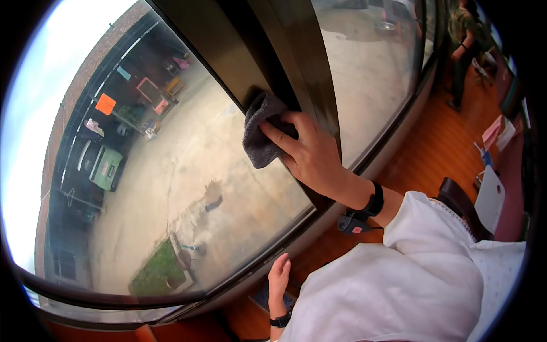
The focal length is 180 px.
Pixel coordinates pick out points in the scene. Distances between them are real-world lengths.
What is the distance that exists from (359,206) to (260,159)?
175mm

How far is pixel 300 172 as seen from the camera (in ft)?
0.802

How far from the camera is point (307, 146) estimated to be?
0.220m

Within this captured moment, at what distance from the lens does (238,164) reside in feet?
7.067

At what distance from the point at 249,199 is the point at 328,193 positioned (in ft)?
5.449

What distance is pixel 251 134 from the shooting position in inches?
8.87

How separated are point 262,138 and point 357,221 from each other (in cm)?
21.4

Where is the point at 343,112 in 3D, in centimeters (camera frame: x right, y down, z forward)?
(89.7, -72.0, 188.7)

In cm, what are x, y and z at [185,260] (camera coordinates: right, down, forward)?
(-99.4, 104.8, 175.0)

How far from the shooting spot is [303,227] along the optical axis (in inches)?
31.19

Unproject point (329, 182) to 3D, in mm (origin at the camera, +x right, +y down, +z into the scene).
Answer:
(86, 13, 236)

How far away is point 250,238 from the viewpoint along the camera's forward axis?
5.665ft

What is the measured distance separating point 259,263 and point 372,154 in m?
0.797

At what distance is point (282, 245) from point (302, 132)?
0.700 m

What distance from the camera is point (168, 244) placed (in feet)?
6.677

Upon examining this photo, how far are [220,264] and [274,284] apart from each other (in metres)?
1.553

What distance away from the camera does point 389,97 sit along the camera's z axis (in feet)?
5.005

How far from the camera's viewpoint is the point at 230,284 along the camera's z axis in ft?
2.586
